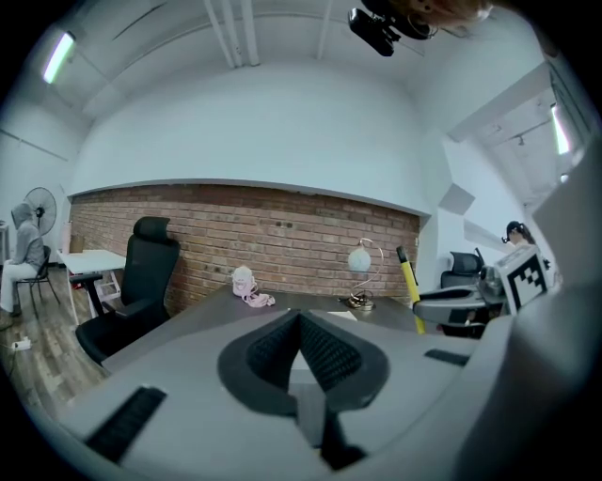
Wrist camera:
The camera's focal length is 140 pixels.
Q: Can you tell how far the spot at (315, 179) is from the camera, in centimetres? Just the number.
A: 80.0
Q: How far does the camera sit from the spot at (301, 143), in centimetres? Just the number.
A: 80.3
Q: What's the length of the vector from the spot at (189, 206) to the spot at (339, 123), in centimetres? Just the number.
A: 123.7
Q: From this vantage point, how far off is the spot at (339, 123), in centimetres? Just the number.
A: 82.9
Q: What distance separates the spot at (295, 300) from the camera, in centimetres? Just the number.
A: 79.0
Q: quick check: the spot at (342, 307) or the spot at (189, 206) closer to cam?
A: spot at (342, 307)
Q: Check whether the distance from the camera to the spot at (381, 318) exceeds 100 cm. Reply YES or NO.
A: NO
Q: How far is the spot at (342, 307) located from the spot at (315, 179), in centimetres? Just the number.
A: 75.7
